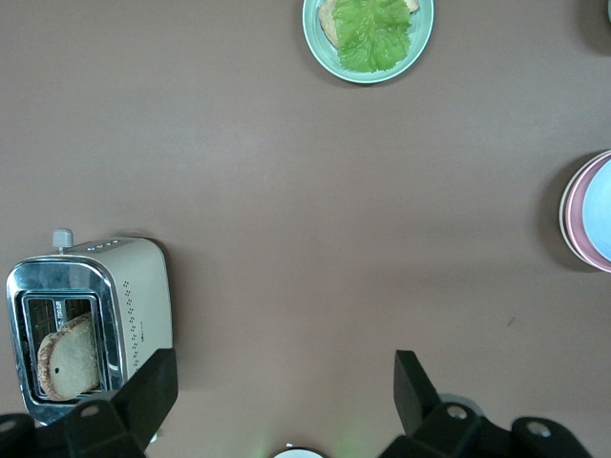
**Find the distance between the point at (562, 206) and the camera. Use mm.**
584 mm.

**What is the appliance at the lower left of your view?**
A toaster

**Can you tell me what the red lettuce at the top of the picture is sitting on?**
The lettuce is actually green, not red, and it's on a plate with a slice of bread under it.

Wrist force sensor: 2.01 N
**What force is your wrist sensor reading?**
2.01 N

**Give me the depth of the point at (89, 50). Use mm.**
604 mm.

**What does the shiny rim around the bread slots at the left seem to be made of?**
It seems to be made of polished, chrome-like metal.

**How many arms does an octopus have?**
An octopus has eight arms.

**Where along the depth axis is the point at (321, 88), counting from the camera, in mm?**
597 mm.

